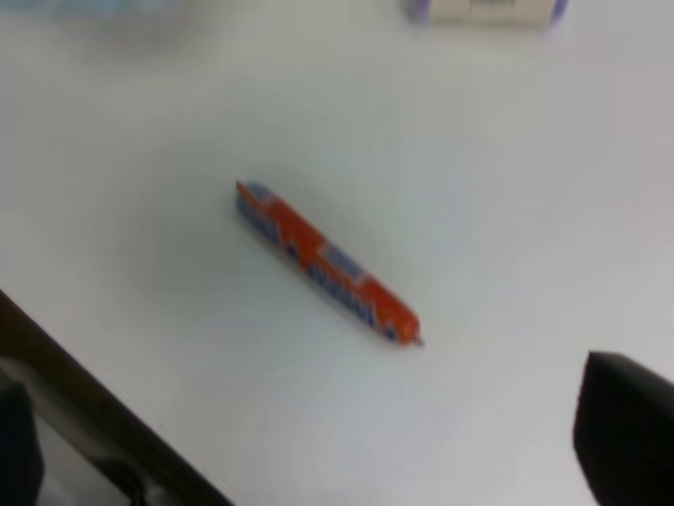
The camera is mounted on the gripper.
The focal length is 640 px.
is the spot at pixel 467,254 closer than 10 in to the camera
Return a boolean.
false
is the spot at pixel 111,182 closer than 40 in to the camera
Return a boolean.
true
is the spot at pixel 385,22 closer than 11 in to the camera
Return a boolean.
false
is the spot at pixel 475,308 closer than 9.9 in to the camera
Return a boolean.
false
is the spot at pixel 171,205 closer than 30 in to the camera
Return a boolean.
true
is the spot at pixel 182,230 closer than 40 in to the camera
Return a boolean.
true
